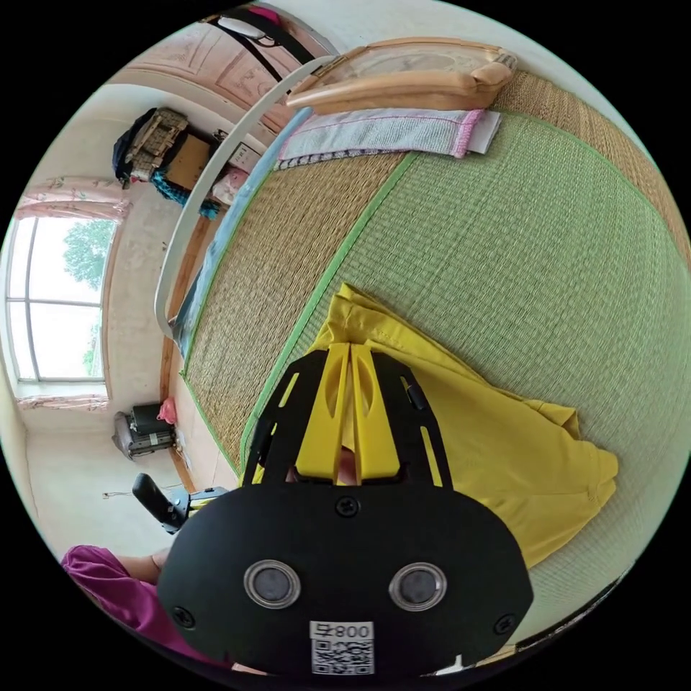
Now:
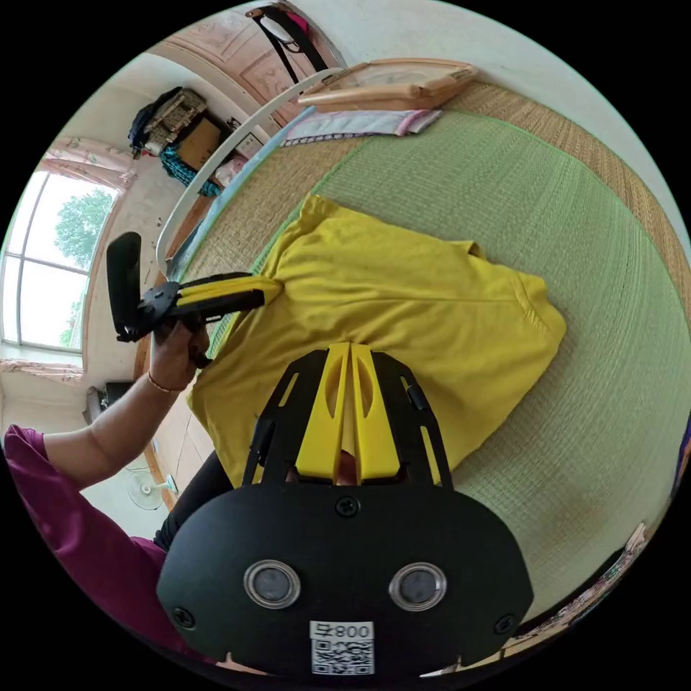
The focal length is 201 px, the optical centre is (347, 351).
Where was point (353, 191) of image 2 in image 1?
[402, 275]
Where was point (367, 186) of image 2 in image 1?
[425, 269]
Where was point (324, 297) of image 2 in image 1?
hidden
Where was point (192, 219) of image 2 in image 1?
[199, 238]
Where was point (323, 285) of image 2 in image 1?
hidden
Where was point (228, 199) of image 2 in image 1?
[223, 250]
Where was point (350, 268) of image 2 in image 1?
hidden
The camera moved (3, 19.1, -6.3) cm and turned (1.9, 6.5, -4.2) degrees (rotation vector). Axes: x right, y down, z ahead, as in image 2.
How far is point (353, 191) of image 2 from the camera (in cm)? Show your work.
Same point in image 1: (402, 275)
Lens distortion: too large to triangulate
Depth ≈ 26.6 cm
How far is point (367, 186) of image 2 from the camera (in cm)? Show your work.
Same point in image 1: (425, 269)
Lens distortion: too large to triangulate
Depth ≈ 25.6 cm
